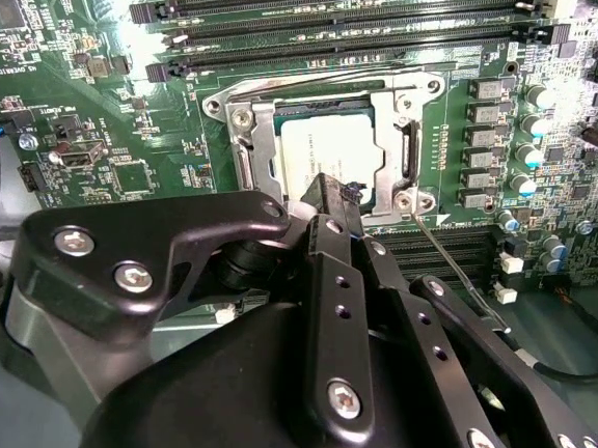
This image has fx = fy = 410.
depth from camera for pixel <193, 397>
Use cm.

It's 6.0 cm away.

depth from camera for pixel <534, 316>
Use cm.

It's 21.7 cm away.

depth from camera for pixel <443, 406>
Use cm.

It's 7.1 cm away.

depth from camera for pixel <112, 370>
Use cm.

It's 6.4 cm away.

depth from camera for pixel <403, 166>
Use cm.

It's 18.5 cm away.

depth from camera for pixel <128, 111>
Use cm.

It's 17.9 cm away.

